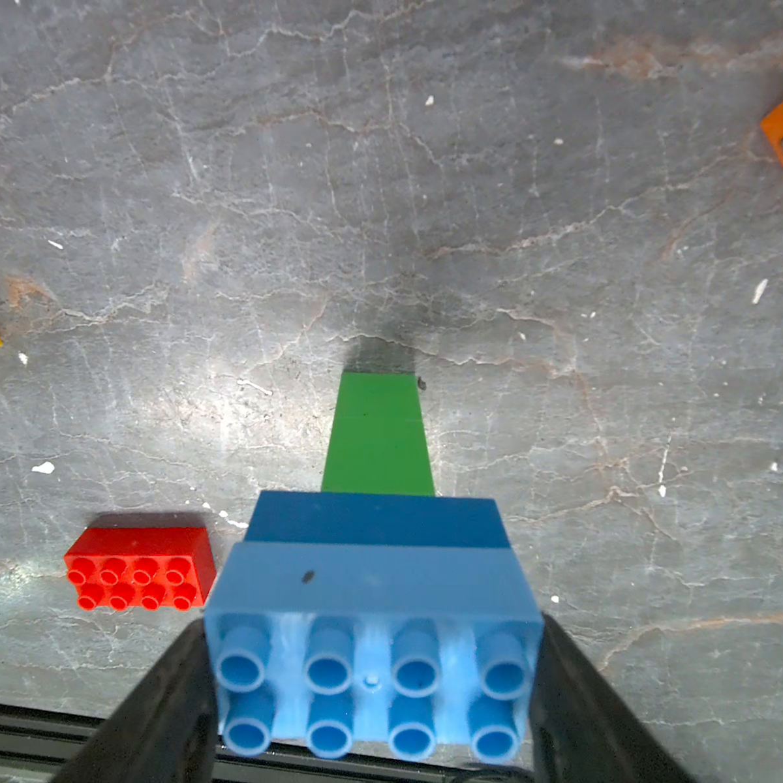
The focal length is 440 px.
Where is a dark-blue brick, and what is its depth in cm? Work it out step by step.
Pixel: (375, 519)
Endpoints: (252, 516), (501, 523)
Size in the image = √((501 − 252)² + (523 − 516)²) = 249 px
True size ≈ 6.0 cm
Depth = focal length × true size / size in the image = 440 × 6.0 / 249 = 10.6 cm
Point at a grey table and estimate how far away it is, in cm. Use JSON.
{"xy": [639, 406], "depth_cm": 19.0}
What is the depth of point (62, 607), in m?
0.25
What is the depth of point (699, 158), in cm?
15.3
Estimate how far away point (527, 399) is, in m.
0.19
